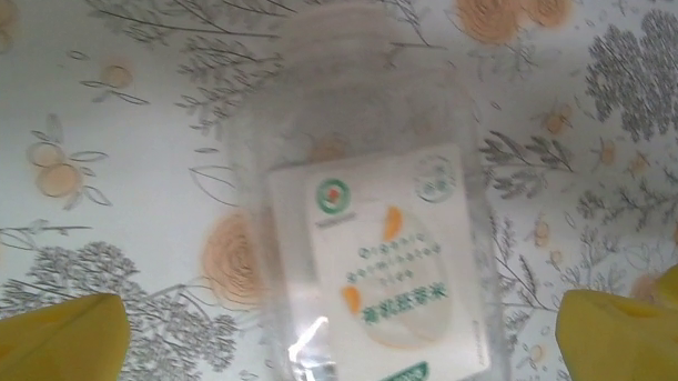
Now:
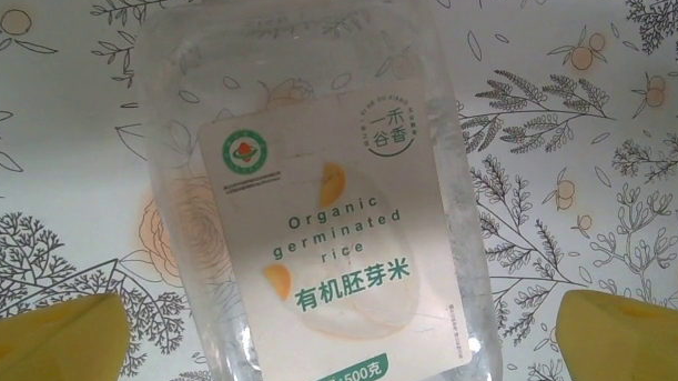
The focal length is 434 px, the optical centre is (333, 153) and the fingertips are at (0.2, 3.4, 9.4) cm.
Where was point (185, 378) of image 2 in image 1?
out of view
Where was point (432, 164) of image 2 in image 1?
[465, 210]
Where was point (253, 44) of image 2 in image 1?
[334, 113]
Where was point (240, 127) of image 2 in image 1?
[331, 177]
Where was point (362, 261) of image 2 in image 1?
[411, 285]
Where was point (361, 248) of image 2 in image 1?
[411, 274]
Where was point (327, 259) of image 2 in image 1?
[387, 283]
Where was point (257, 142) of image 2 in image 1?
[342, 189]
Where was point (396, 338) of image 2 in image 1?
[434, 348]
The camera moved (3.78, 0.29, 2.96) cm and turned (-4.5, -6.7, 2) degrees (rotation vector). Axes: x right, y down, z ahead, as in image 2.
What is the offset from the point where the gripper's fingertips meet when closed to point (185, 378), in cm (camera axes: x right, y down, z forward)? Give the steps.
Match in image 1: out of view, so can't triangulate
Estimated depth ≈ 15.9 cm
Right of the camera = (x - centre x) × depth / focal length = (185 - 333) × 15.9 / 434 = -5.4 cm
Down from the camera = (y - centre y) × depth / focal length = (378 - 153) × 15.9 / 434 = 8.2 cm
From the fingertips = (right, down, depth) - fingertips = (-5.4, 8.2, 15.9) - (0.2, 3.4, 9.4) = (-5.6, 4.8, 6.5) cm
Between the fingers? no
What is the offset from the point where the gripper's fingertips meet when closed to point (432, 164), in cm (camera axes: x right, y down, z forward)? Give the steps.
Match in image 1: (465, 210)
Lens distortion: small
Corrected for the turn = (465, 210) rotated by (4.5, 6.7, -2) degrees = (523, 172)
Disparity in x = 523 - 432 = 91 px
Pixels from centre = 523 - 333 = 190 px
Depth = (focal length × move right - pixels from centre × move ahead) / disparity = (434 × 3.78 - 190 × 2.96) / 91 = (1640.52 - 562.4) / 91 = 1078.12 / 91 = 11.8 cm
Right of the camera = (x - centre x) × depth / focal length = (432 - 333) × 11.8 / 434 = 2.7 cm
Down from the camera = (y - centre y) × depth / focal length = (164 - 153) × 11.8 / 434 = 0.3 cm
From the fingertips = (right, down, depth) - fingertips = (2.7, 0.3, 11.8) - (0.2, 3.4, 9.4) = (2.5, -3.1, 2.4) cm
Between the fingers? no
